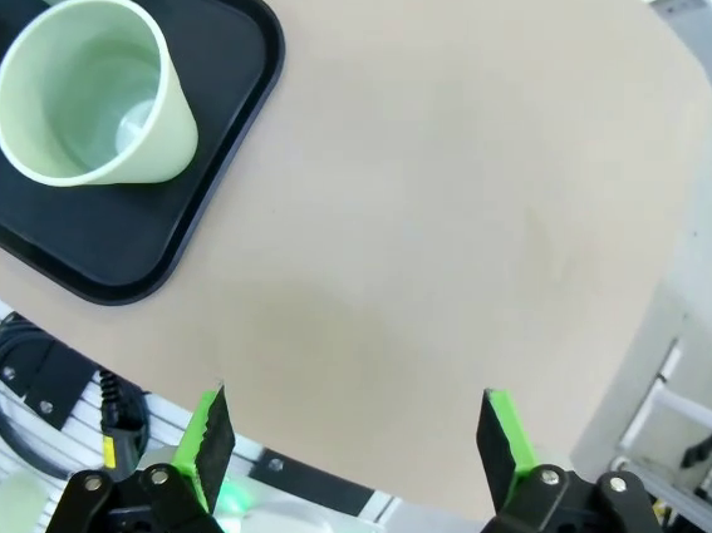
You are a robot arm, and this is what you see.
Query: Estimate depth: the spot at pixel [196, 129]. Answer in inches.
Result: 12.4 inches.
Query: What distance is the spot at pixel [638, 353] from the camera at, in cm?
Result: 154.5 centimetres.
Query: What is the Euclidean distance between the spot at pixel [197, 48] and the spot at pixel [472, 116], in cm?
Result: 22.7 centimetres.
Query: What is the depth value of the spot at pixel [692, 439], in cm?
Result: 172.9 centimetres.
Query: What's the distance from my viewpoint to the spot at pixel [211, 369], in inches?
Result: 13.4 inches.
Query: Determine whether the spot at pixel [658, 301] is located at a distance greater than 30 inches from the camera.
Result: Yes.
